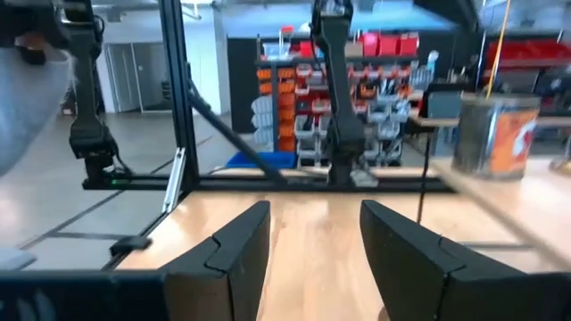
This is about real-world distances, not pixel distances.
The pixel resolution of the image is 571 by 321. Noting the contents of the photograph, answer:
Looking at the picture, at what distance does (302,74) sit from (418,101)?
38.25 inches

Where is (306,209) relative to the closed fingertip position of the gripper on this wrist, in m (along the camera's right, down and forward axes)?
(0.029, 0.080, 0.487)

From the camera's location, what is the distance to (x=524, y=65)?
11.928 feet

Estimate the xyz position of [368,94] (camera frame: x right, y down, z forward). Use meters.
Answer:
(0.629, -0.525, 2.220)

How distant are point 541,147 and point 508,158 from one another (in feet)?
14.23

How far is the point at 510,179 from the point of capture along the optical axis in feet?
1.08

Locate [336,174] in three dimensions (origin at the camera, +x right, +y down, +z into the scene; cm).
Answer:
(11.6, 2.8, 67.4)

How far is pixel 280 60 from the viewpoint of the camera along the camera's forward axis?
253.2 cm

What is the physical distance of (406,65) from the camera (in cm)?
213.7

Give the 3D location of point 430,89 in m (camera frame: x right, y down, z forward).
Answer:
(1.029, -0.522, 2.063)

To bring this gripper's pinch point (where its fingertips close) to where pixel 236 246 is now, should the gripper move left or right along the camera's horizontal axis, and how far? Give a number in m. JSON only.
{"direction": "left", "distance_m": 0.023}

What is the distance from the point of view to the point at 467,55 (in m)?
4.26

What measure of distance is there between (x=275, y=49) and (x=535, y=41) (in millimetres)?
4143

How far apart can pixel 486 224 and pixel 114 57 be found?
547.1 cm

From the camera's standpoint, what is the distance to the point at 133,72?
4.74 m

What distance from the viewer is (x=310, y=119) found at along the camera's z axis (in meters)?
2.38

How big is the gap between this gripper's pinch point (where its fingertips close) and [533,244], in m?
0.21

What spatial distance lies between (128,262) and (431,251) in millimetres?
482

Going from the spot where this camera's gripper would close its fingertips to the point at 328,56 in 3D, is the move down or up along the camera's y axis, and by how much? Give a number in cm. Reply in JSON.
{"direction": "up", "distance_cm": 25.2}

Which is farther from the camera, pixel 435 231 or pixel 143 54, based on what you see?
pixel 143 54

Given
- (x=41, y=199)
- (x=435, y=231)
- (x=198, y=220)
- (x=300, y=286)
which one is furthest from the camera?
(x=41, y=199)

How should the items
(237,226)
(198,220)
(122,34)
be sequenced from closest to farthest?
1. (237,226)
2. (198,220)
3. (122,34)

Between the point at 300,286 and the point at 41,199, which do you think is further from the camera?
the point at 41,199

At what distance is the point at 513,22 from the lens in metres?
4.44

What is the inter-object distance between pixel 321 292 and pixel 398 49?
2.14 m

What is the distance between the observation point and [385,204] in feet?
1.99

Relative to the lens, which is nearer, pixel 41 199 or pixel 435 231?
pixel 435 231
